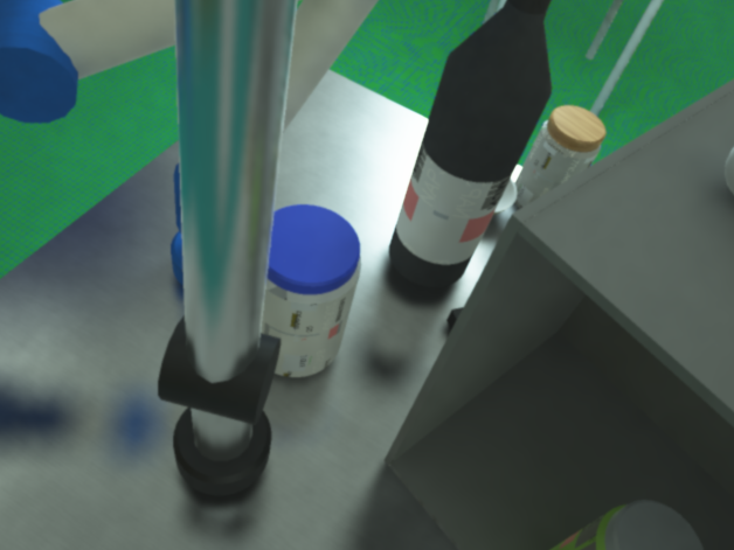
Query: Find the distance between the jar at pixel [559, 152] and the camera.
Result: 68 cm.
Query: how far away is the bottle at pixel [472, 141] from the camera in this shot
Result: 52 cm.
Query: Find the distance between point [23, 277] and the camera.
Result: 60 cm.
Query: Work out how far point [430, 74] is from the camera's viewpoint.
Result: 204 cm.
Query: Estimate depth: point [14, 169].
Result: 152 cm.
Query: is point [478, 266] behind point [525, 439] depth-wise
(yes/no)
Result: Yes.
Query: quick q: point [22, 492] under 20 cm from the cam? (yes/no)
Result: No.
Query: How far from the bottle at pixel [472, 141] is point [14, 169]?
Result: 137 cm.
